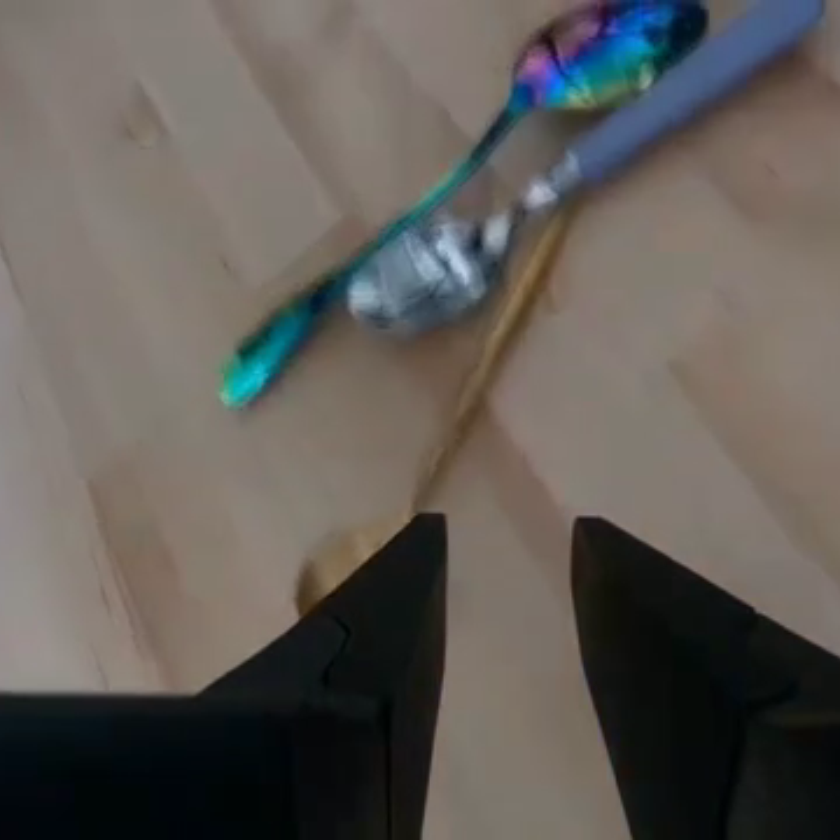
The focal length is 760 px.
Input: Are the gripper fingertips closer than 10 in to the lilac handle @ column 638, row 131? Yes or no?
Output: Yes
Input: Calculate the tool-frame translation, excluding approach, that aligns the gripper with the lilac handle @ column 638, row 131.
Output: Move the gripper 1.8 in right and 2.4 in up.
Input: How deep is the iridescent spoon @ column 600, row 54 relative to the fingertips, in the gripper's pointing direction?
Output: 6.4 in or so.
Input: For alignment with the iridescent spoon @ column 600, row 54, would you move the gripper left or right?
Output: The iridescent spoon @ column 600, row 54? right.
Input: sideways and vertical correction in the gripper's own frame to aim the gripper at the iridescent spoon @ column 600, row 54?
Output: You'd move 1.4 in right and 3.3 in up.
